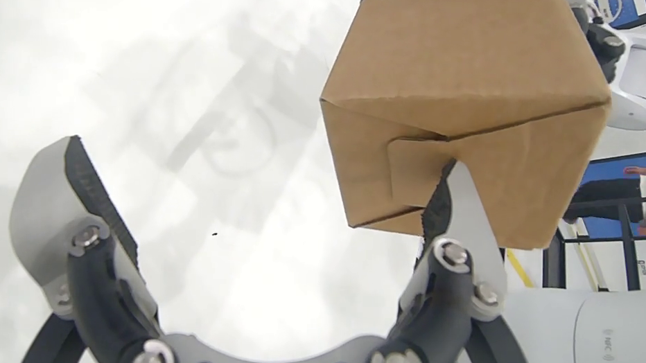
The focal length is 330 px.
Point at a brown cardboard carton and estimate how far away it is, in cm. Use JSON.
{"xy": [491, 78], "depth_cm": 9.7}
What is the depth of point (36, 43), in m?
0.208
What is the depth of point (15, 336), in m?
0.171
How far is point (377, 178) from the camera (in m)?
0.135
